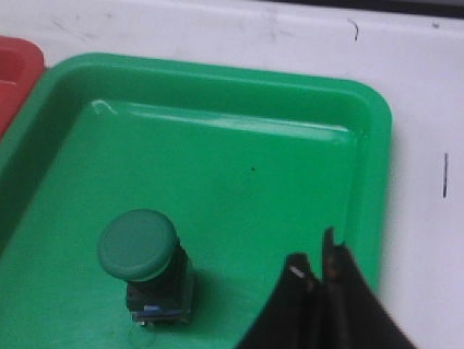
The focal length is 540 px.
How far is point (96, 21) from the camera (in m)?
0.484
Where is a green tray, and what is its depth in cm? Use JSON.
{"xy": [256, 159], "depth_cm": 38.7}
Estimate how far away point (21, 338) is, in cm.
30.9
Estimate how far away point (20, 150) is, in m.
0.362
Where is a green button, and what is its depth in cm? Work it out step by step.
Pixel: (137, 245)
Edge pixels: (120, 278), (153, 211)
Apparent size = √((153 − 120)² + (278 − 211)²) = 75 px
True size ≈ 3.5 cm
Distance = focal length × true size ÷ apparent size = 540 × 3.5 ÷ 75 = 25.2 cm
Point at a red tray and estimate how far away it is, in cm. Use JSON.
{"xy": [3, 66], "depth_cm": 42.6}
